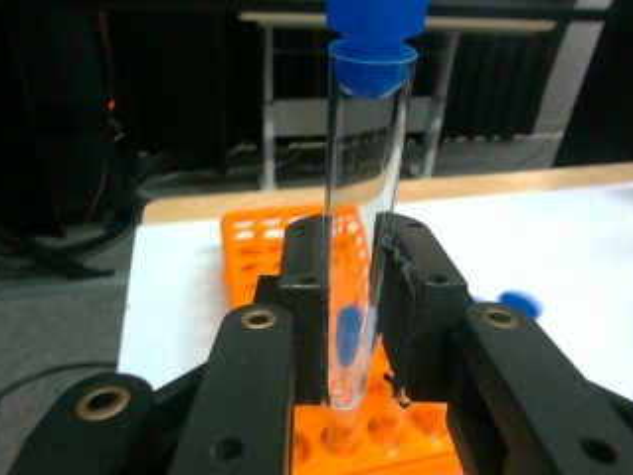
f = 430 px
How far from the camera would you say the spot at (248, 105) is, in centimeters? ~194.1 cm
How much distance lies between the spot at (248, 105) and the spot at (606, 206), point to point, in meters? ~1.660 m
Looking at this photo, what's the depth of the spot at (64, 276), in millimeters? ~1334 mm
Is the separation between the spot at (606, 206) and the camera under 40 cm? nope
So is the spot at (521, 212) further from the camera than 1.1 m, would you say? nope
